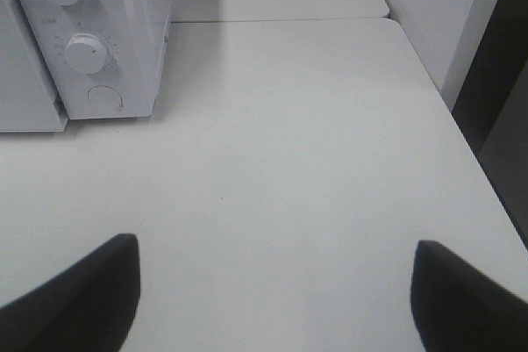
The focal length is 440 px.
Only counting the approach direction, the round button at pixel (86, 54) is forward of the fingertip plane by 0.339m.
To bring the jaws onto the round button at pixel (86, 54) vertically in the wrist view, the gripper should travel 0.008m up.
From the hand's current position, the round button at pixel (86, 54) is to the left.
